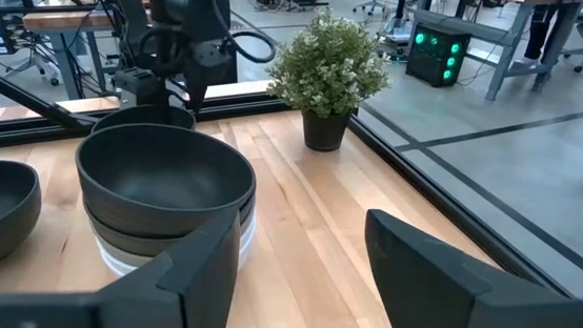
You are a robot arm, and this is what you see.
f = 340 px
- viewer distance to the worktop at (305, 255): 40 cm
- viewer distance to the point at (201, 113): 69 cm
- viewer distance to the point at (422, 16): 396 cm
